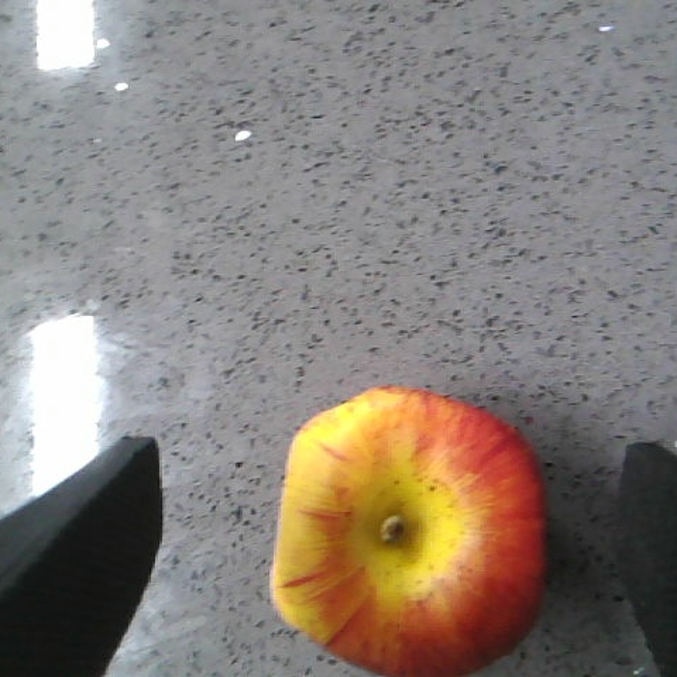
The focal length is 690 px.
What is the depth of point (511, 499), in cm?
15.1
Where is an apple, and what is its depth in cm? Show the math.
Position in the image: (411, 564)
Edges: (280, 515), (544, 551)
Size in the image = √((544 − 280)² + (551 − 515)²) = 266 px
Actual size ≈ 5.8 cm
Depth = focal length × actual size ÷ size in the image = 690 × 5.8 ÷ 266 = 15.0 cm
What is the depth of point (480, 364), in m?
0.223
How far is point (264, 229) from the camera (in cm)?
23.9
